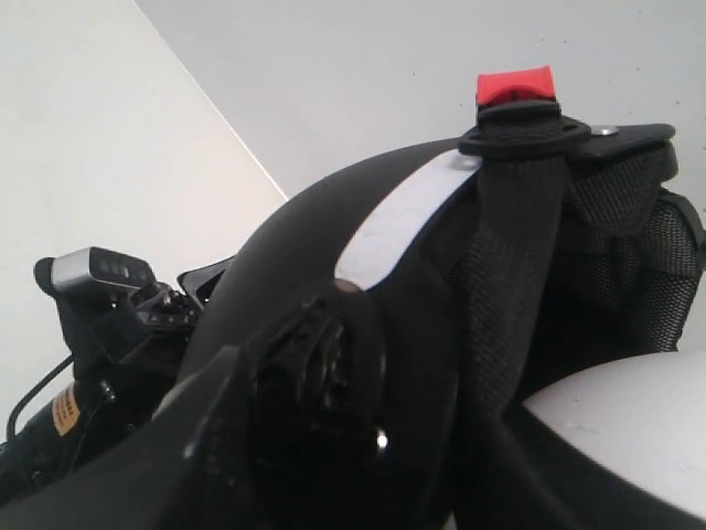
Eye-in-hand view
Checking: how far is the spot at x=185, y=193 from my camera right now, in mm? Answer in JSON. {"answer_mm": 770}
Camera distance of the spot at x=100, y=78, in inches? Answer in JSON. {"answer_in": 30.9}
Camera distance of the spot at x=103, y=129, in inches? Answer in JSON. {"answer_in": 30.0}
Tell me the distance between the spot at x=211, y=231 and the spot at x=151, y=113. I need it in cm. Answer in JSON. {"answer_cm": 19.6}
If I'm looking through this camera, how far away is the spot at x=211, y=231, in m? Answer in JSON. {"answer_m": 0.764}
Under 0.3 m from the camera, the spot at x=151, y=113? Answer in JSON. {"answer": false}
